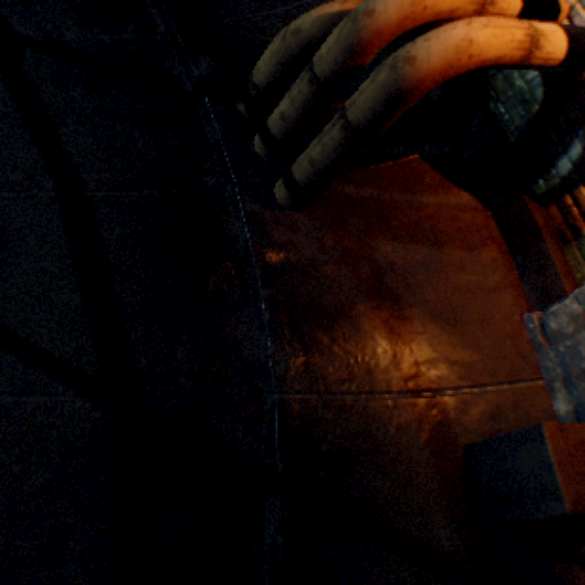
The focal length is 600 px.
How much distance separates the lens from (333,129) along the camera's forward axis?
2.71 meters

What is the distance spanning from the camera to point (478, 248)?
3325mm

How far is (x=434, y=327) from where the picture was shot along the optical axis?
3.17 metres

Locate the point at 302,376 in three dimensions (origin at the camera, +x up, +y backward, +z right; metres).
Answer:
(-0.35, -2.85, 0.04)

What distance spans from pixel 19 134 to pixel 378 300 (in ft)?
6.39

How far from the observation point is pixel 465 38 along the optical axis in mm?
2301

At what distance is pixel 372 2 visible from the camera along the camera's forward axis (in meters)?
2.46

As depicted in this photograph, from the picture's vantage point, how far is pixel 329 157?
9.19ft

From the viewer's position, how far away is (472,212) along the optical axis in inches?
133

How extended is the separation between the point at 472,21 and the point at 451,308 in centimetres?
146

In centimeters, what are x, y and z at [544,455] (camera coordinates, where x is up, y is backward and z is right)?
(-60, -257, 97)

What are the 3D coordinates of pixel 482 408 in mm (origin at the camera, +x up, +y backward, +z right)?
(-504, -3044, 878)

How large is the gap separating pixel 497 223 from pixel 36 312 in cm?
242

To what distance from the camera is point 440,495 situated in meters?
2.86

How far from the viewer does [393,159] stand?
138 inches

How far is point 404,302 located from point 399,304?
3cm
